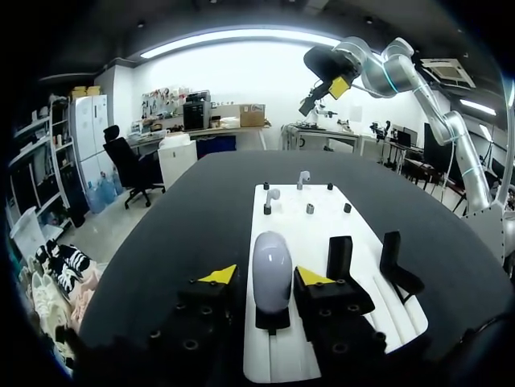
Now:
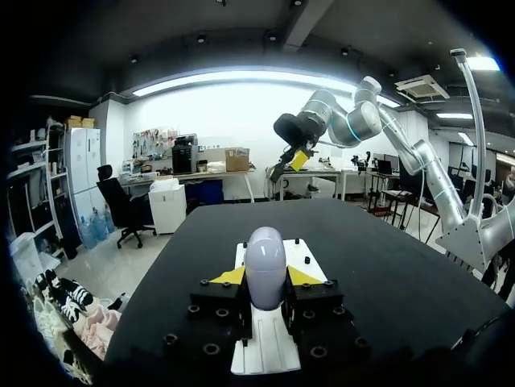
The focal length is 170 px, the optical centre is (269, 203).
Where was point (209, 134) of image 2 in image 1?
[223, 92]
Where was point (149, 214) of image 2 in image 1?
[158, 172]
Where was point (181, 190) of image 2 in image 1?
[192, 146]
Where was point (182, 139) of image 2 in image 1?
[194, 96]
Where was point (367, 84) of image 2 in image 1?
[399, 43]
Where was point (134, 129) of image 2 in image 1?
[143, 90]
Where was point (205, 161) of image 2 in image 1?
[218, 117]
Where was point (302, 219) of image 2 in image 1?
[329, 168]
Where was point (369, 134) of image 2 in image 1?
[407, 86]
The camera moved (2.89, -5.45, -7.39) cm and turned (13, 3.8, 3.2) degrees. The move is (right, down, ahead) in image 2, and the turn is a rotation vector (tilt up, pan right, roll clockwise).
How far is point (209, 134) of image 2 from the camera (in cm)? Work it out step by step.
Same point in image 1: (223, 92)
Lens distortion: too large to triangulate
Depth by eye ≈ 280.1 cm
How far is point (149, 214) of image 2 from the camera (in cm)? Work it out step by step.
Same point in image 1: (158, 172)
Lens distortion: too large to triangulate
Depth by eye ≈ 202.1 cm
